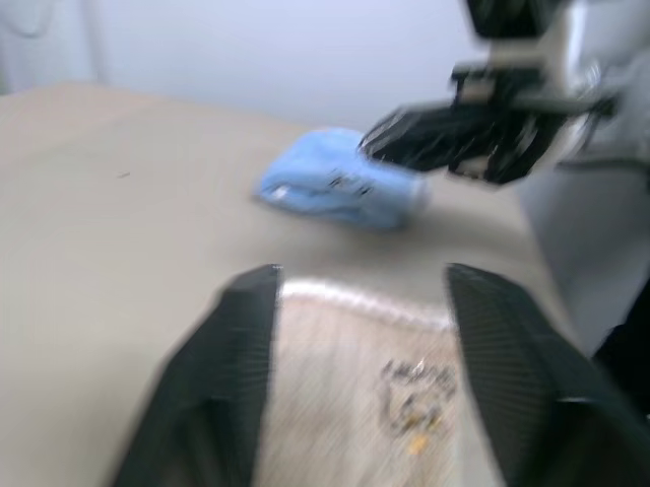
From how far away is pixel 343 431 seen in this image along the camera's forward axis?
20.8cm

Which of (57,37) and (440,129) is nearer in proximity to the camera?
(440,129)

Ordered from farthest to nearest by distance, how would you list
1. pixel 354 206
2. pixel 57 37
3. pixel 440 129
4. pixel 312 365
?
pixel 57 37 > pixel 354 206 > pixel 312 365 > pixel 440 129

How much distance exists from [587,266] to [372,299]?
2.523ft

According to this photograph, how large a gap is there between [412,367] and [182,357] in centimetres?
21.0

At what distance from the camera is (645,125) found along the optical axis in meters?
0.246

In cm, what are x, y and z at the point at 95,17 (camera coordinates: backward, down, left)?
(-81.1, -47.2, 47.2)

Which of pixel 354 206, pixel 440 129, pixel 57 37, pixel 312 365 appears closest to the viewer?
pixel 440 129

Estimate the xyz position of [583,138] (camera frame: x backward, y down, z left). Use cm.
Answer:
(-25.1, -6.9, -16.4)

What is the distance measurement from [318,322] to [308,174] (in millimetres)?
170

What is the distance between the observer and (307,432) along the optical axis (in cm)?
20.5

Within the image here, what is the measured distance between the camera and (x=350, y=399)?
22.7cm

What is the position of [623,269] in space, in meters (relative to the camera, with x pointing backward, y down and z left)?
(-0.853, 0.050, -0.643)

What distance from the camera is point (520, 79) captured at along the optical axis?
0.198 metres

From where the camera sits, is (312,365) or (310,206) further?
(310,206)

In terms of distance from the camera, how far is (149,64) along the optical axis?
0.838 m

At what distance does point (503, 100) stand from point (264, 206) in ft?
0.874

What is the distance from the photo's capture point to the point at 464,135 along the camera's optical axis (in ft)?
0.648

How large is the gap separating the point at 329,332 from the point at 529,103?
179mm

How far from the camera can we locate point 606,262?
0.851 metres

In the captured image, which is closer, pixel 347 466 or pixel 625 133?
pixel 347 466

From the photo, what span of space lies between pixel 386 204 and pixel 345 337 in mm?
163

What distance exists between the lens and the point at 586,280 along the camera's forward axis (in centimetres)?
86.7
